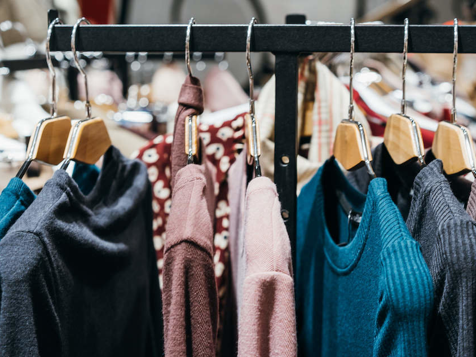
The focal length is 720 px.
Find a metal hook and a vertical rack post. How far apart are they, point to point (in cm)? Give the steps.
Metal hook: at (252, 101), depth ≈ 87.6 cm
Vertical rack post: at (286, 140), depth ≈ 88.0 cm
Gap across the image ≈ 6.3 cm
Depth gap = 88.0 - 87.6 = 0.4 cm
Total distance = √(gap across the image² + depth gap²) = √(6.3² + 0.4²) = 6.3 cm
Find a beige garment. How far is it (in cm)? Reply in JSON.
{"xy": [320, 114], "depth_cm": 117.6}
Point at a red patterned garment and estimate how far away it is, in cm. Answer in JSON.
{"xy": [162, 190], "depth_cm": 106.5}
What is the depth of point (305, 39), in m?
0.85
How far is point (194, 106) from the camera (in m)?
0.87
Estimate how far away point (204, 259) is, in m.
0.73
